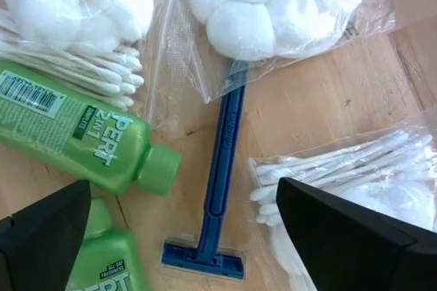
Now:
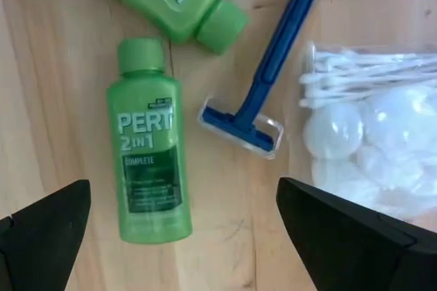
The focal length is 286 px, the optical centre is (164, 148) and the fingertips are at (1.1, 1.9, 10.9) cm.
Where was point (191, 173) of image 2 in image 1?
out of view
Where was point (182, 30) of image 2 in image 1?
[119, 184]
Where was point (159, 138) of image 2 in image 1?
out of view
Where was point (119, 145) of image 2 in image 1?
out of view
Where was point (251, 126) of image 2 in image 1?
[215, 256]
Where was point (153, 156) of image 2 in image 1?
out of view
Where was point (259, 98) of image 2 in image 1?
[214, 230]
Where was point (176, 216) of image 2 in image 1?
out of view
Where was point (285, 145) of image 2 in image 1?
[255, 267]
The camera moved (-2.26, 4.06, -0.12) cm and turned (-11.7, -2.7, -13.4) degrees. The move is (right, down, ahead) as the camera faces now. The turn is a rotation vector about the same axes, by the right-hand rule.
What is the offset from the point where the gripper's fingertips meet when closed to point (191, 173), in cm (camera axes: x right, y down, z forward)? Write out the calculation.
In image 1: out of view, so can't triangulate
Estimated depth ≈ 15.9 cm
Right of the camera = (x - centre x) × depth / focal length = (191 - 164) × 15.9 / 286 = 1.5 cm
Down from the camera = (y - centre y) × depth / focal length = (173 - 148) × 15.9 / 286 = 1.4 cm
Offset = (right, down, depth) - fingertips = (1.5, 1.4, 15.9) - (1.1, 1.9, 10.9) = (0.4, -0.5, 5.0) cm
Between the fingers? no
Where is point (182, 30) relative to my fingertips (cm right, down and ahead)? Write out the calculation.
In image 1: (119, 184)
Lens distortion: small
Without the rotation = (119, 184) rotated by (11.7, 2.7, 13.4) degrees = (132, 116)
Shift in y = 116 - 30 = 86 px
Pixels from centre = 116 - 148 = -32 px
Depth = (focal length × move down - pixels from centre × move ahead) / shift = (286 × 4.06 - (-32) × (-0.12)) / 86 = (1161.16 - 3.84) / 86 = 1157.32 / 86 = 13.5 cm
Right of the camera = (x - centre x) × depth / focal length = (182 - 164) × 13.5 / 286 = 0.8 cm
Down from the camera = (y - centre y) × depth / focal length = (30 - 148) × 13.5 / 286 = -5.6 cm
Offset = (right, down, depth) - fingertips = (0.8, -5.6, 13.5) - (1.1, 1.9, 10.9) = (-0.3, -7.5, 2.6) cm
Between the fingers? no
